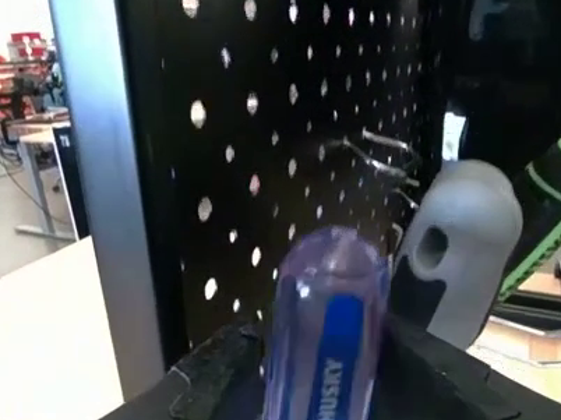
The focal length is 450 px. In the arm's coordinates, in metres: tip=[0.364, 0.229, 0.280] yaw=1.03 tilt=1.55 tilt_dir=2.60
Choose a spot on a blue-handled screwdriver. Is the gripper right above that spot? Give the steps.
Blue-handled screwdriver: pixel (324, 370)
Going straight down, the gripper lands at: (323, 333)
Offset right in the image: about -0.001 m
Offset up in the image: about -0.011 m
Image right, in the arm's axes = (cos(yaw), sin(yaw)) = (cos(1.03), sin(1.03)) = (0.515, 0.857)
Image up, in the arm's axes = (-sin(yaw), cos(yaw)) = (-0.857, 0.515)
Move = offset right * image right + offset up * image up = -0.001 * (0.515, 0.857) + (-0.011) * (-0.857, 0.515) = (0.009, -0.007) m
Target = tip + move = (0.364, 0.229) + (0.009, -0.007) = (0.373, 0.222) m
Length of the move = sqrt(0.009^2 + (-0.007)^2) = 0.011 m
Lined up (within 0.02 m)? 0.011 < 0.02, so yes
